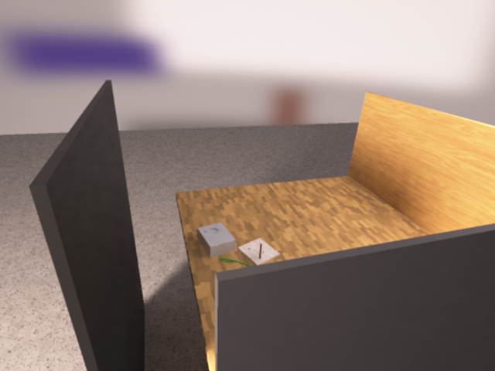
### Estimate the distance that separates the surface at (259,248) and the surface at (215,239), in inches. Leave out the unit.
7

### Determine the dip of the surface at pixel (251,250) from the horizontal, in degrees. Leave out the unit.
1

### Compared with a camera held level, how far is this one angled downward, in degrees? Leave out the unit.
27

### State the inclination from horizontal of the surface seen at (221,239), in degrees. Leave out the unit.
1

